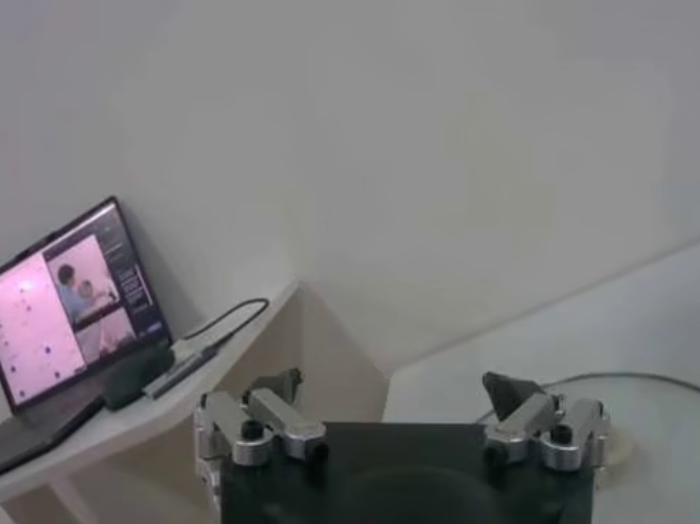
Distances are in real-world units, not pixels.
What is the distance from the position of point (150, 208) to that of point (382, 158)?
378 millimetres

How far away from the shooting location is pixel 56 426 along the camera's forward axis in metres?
0.53

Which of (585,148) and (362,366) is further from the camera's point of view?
(362,366)

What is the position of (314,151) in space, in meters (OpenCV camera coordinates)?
(-0.050, -0.156, 0.670)

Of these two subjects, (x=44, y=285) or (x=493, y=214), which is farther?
(x=44, y=285)

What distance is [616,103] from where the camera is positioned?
1.860 ft

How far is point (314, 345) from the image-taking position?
0.76 metres

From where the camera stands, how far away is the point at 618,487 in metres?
0.35

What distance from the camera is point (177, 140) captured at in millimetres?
710

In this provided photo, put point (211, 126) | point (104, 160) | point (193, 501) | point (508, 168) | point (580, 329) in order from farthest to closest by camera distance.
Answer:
point (193, 501) → point (104, 160) → point (211, 126) → point (508, 168) → point (580, 329)

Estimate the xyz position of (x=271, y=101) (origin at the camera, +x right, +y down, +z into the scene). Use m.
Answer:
(-0.109, -0.224, 0.663)

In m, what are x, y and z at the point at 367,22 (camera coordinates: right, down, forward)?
(0.023, -0.310, 0.604)

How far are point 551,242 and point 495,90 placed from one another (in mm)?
218

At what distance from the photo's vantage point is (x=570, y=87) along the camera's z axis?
1.882ft

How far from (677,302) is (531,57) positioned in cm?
34.1

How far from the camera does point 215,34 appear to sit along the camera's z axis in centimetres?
65.2

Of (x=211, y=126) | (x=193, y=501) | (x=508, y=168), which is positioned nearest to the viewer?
(x=508, y=168)

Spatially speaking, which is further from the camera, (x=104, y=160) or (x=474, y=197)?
(x=104, y=160)

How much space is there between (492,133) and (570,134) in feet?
0.33

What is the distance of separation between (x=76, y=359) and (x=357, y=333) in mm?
456

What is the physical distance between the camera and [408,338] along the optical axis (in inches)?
28.43

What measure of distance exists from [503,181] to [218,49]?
432mm

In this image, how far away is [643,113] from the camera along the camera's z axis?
0.56m
